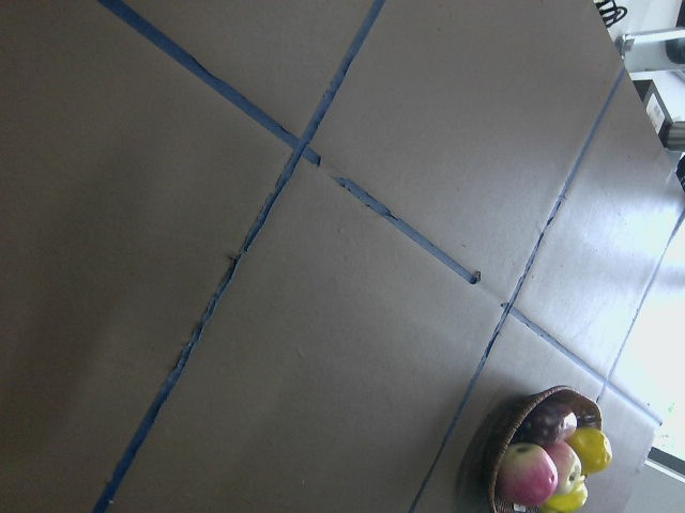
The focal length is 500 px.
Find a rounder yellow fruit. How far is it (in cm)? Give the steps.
Location: (591, 444)
Opposite edges: (580, 428), (602, 469)
Apparent span = √((602 − 580)² + (469 − 428)²) = 47 px
True span ≈ 7.3 cm
Depth = focal length × true span ÷ apparent span = 500 × 7.3 ÷ 47 = 77.7 cm
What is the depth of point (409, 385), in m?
0.58
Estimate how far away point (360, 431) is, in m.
0.55
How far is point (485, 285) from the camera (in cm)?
62.7
